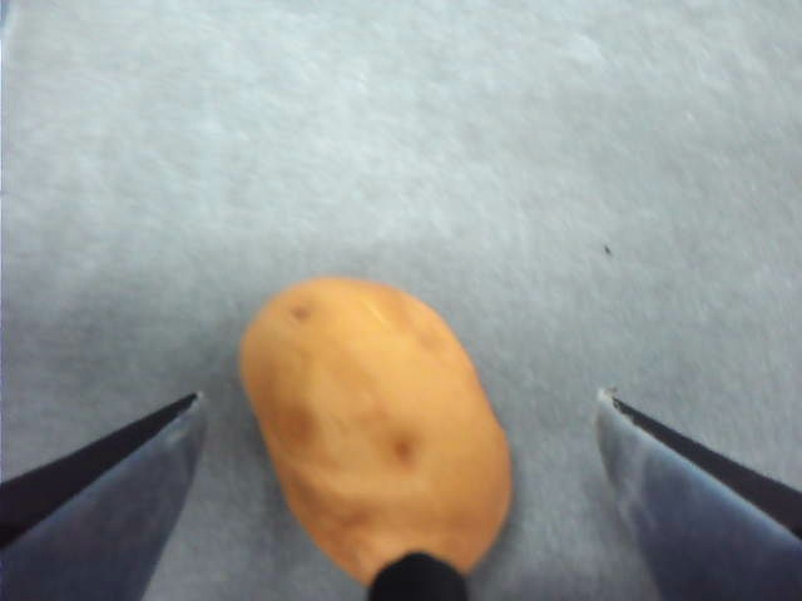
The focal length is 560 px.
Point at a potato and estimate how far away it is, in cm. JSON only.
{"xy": [376, 433], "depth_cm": 13.0}
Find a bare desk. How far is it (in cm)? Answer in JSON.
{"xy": [503, 152], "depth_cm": 24.1}
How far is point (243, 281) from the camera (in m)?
0.199
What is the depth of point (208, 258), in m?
0.201
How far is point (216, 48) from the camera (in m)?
0.243
